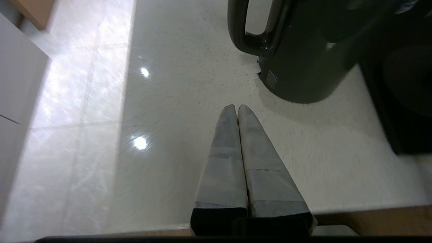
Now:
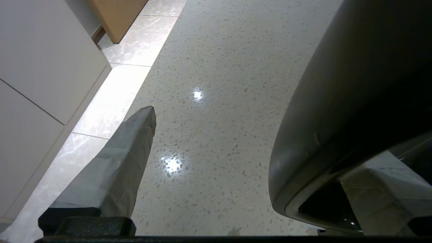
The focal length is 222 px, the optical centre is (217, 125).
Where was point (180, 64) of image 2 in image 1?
[154, 13]
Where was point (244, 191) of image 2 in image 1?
[220, 72]
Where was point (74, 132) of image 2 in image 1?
[32, 128]
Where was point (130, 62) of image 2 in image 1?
[68, 48]
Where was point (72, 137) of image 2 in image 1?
[32, 133]
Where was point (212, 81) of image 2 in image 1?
[181, 20]
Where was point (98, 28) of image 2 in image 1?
[17, 14]
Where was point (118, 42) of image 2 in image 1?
[44, 28]
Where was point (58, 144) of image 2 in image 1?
[20, 144]
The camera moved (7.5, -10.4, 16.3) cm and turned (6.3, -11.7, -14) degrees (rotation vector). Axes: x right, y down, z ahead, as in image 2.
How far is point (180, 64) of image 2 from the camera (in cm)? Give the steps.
Match in image 1: (154, 13)
Lens distortion: small
Corrected for the turn = (154, 13) rotated by (-6.3, 11.7, 14) degrees = (226, 39)
Parallax in x = 226 - 180 = 46 px
Pixels from centre = 226 - 217 = 9 px
Depth = (focal length * move right - pixels from centre * move ahead) / parallax = (222 * 7.5 - 9 * 16.3) / 46 = (1665 - 146.7) / 46 = 1518.3 / 46 = 33.0 cm
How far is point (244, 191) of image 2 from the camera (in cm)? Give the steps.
Match in image 1: (220, 72)
Lens distortion: small
Corrected for the turn = (220, 72) rotated by (-6.3, 11.7, 14) degrees = (275, 104)
Parallax in y = 104 - 191 = -87 px
Pixels from centre = 104 - 125 = -21 px
Depth = (focal length * move down - pixels from centre * move ahead) / parallax = (222 * (-10.4) - (-21) * 16.3) / (-87) = (-2308.8 - (-342.3)) / (-87) = -1966.5 / (-87) = 22.6 cm
